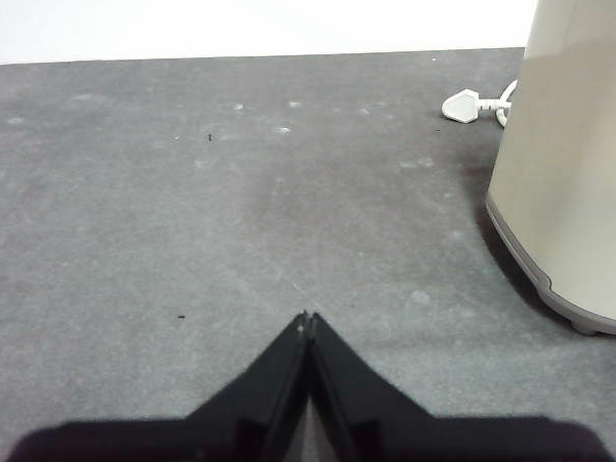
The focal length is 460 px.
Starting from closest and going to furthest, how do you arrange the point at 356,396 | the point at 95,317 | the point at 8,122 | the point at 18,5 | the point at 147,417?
1. the point at 356,396
2. the point at 147,417
3. the point at 95,317
4. the point at 8,122
5. the point at 18,5

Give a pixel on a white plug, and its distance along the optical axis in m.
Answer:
[464, 105], 0.497 m

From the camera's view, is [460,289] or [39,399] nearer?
[39,399]

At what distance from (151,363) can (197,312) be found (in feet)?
0.129

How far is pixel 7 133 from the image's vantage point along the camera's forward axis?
1.548 feet

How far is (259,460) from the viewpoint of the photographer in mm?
69

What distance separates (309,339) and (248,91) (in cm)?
50.5

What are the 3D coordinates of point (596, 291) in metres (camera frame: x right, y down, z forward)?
(0.146, 0.031, 0.236)

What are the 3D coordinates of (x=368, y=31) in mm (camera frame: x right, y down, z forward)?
(89, -296, 694)

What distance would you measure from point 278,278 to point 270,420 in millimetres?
221

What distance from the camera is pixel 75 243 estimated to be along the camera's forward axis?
1.075ft

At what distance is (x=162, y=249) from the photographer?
12.70 inches

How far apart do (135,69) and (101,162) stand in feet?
0.890

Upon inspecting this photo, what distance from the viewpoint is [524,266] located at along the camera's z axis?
0.905 ft

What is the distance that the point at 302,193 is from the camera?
382 mm

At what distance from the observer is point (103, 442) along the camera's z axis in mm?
54

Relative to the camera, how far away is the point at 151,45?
2.177 ft

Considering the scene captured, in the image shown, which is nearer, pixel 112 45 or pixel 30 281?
pixel 30 281
